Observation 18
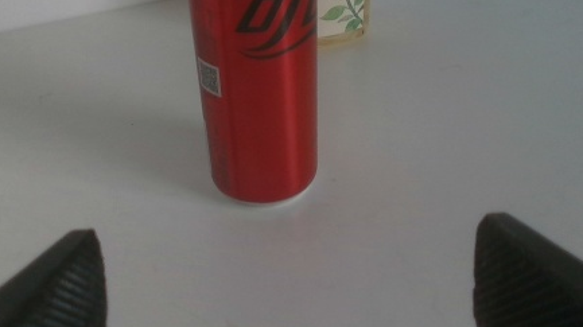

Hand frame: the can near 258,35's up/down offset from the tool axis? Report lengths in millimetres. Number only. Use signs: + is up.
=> 12
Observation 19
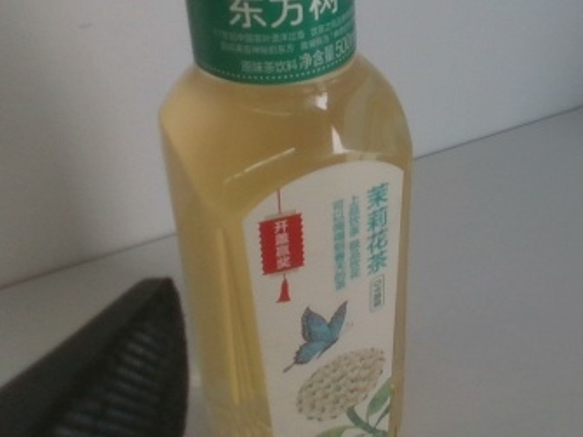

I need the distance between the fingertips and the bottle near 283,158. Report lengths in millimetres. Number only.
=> 74
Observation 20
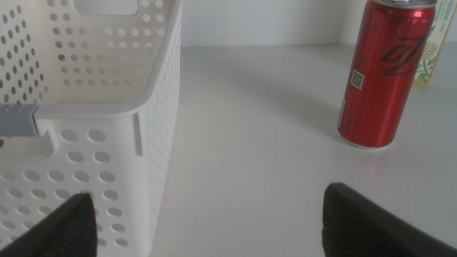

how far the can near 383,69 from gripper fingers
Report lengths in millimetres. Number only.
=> 271
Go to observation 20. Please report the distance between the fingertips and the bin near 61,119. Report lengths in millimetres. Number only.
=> 102
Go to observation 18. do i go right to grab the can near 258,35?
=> Nope.
